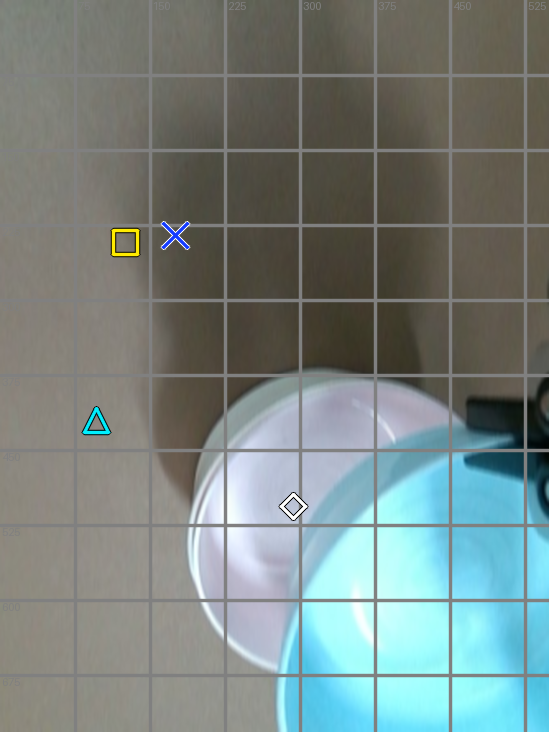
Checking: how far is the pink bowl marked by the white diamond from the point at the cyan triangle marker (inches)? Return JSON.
{"estimate_in": 3.4}
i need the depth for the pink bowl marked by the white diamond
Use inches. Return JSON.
{"estimate_in": 10.0}
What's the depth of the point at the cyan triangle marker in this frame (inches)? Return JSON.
{"estimate_in": 9.8}
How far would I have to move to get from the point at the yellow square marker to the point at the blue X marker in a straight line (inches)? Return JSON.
{"estimate_in": 0.7}
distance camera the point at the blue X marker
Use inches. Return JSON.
{"estimate_in": 9.2}
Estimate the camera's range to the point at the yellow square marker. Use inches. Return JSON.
{"estimate_in": 9.1}
